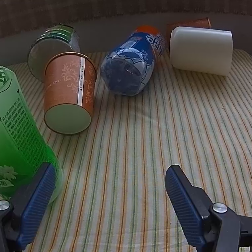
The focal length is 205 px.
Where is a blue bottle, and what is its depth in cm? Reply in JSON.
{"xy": [132, 63], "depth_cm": 24.1}
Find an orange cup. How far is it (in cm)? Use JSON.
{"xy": [69, 93], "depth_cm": 20.7}
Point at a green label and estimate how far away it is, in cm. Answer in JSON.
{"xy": [53, 47], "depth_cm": 28.3}
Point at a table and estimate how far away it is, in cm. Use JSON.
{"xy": [222, 140], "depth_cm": 19.7}
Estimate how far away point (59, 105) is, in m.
0.20
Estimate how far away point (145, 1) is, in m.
0.37
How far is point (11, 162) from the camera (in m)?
0.12
